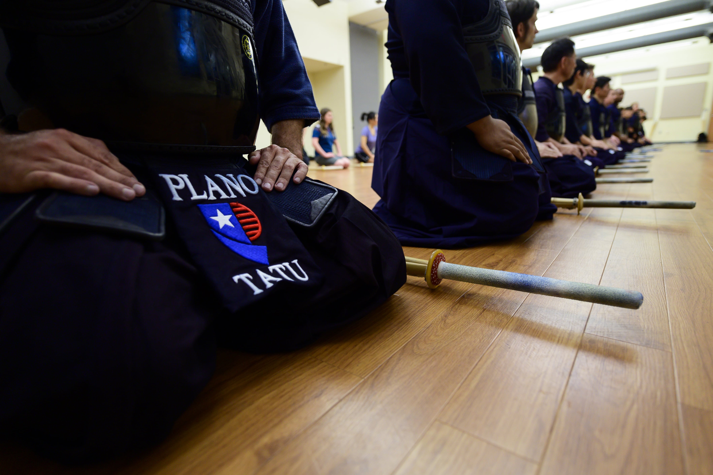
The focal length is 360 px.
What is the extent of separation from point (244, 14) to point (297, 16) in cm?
753

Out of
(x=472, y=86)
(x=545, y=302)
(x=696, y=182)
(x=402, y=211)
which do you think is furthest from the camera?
(x=696, y=182)

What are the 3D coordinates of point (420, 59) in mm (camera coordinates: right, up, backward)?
(207, 572, -1155)

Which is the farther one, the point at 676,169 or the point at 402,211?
the point at 676,169

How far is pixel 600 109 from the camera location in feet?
19.1

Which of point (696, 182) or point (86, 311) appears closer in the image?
point (86, 311)

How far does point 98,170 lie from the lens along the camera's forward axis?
0.53 metres

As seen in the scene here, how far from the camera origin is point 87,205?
19.1 inches

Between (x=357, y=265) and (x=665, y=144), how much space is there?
601 inches

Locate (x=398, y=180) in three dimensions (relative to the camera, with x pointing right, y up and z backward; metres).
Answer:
(0.16, 0.22, -1.39)

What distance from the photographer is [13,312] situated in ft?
1.39

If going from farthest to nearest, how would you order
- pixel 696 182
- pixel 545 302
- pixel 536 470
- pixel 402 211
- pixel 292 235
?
1. pixel 696 182
2. pixel 402 211
3. pixel 545 302
4. pixel 292 235
5. pixel 536 470

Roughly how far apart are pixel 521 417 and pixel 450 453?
0.40ft

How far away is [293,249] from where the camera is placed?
652mm

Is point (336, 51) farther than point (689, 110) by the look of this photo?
No

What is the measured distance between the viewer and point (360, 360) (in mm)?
629

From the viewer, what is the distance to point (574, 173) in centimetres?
231

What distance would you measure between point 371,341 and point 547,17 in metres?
10.2

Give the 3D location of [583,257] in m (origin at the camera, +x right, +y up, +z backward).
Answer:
(0.73, -0.06, -1.15)

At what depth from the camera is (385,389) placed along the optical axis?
552 mm

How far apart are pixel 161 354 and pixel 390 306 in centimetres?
52

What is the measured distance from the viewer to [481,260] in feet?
3.77

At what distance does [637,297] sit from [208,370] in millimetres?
711
